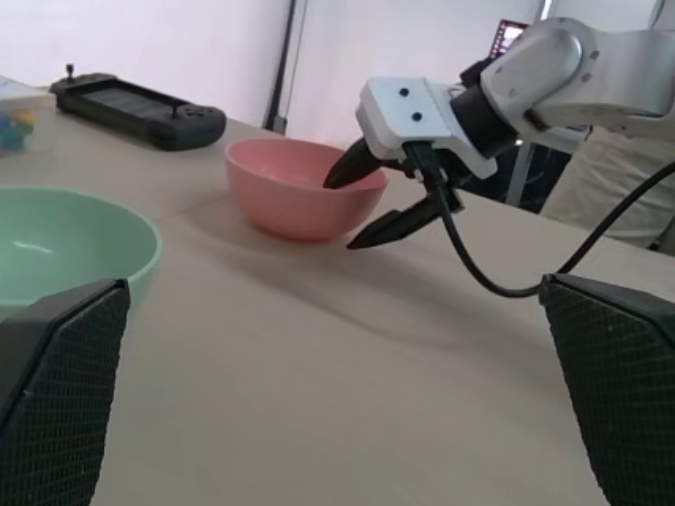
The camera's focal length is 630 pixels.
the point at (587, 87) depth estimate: 36 cm
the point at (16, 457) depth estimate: 6 cm
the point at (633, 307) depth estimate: 8 cm
